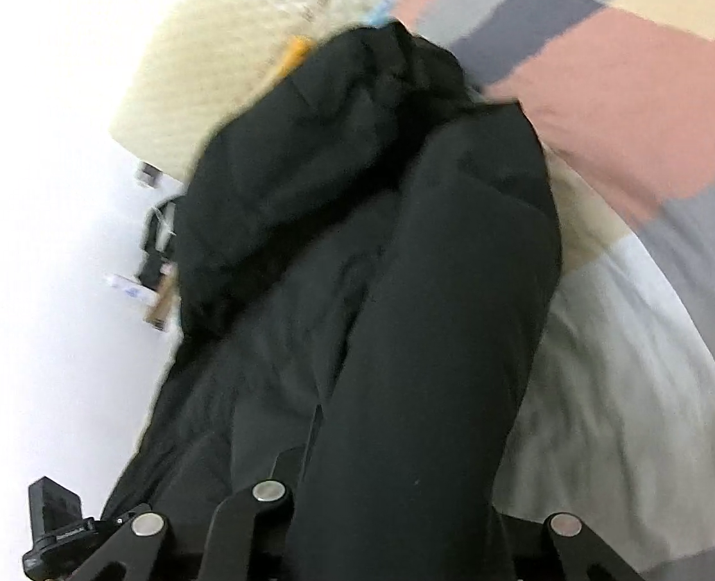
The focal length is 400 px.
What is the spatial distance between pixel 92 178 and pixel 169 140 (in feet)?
1.821

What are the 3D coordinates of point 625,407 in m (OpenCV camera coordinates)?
(0.118, 0.049, 0.139)

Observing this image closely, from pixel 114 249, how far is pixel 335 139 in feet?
5.079

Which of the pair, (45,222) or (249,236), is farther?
(45,222)

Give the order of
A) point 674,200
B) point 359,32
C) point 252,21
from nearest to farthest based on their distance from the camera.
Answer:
point 674,200, point 359,32, point 252,21

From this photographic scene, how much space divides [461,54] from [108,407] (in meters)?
1.491

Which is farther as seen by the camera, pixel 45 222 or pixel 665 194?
pixel 45 222

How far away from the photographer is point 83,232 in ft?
4.555

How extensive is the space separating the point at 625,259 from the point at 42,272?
1718 mm

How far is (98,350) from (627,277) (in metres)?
1.582

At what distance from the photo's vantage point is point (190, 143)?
1147 millimetres

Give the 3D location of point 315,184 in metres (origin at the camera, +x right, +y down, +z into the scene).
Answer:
(-0.036, -0.092, 0.335)

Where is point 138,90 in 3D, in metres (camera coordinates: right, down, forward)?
(-0.682, -0.643, 0.991)

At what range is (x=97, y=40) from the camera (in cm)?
88.3

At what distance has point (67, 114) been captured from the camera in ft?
3.582

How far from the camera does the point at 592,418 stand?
0.149 metres

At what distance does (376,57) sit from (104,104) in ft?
4.280

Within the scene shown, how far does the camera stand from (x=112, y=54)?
0.937 m

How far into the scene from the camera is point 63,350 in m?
1.153

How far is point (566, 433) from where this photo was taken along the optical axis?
15.7 centimetres

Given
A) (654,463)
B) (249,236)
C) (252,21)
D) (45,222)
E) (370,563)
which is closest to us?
(370,563)

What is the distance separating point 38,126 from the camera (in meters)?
1.106

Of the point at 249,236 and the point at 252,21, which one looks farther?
the point at 252,21
